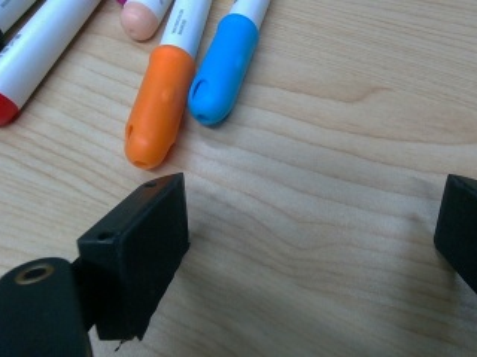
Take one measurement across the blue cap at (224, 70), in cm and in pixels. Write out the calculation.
True span ~ 1.5 cm
Endpoints: (204, 61), (242, 78)
Apparent span = sqrt((242 - 204)**2 + (78 - 61)**2) = 42 px
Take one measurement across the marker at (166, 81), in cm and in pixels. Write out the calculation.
True span ~ 1.6 cm
Endpoints: (144, 75), (189, 88)
Apparent span = sqrt((189 - 144)**2 + (88 - 75)**2) = 47 px
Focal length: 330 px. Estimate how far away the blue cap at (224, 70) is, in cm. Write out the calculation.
Distance from the camera = focal length * true span / apparent span = 330 * 1.5 / 42 = 11.8 cm
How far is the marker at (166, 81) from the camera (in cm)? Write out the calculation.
Distance from the camera = focal length * true span / apparent span = 330 * 1.6 / 47 = 11.2 cm
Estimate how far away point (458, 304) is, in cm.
9.4
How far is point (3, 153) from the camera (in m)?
0.119
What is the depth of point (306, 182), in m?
0.113
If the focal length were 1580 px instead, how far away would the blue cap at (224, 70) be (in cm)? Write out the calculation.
Distance from the camera = focal length * true span / apparent span = 1580 * 1.5 / 42 = 56.4 cm
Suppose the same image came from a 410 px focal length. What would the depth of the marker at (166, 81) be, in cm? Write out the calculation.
Distance from the camera = focal length * true span / apparent span = 410 * 1.6 / 47 = 14.0 cm
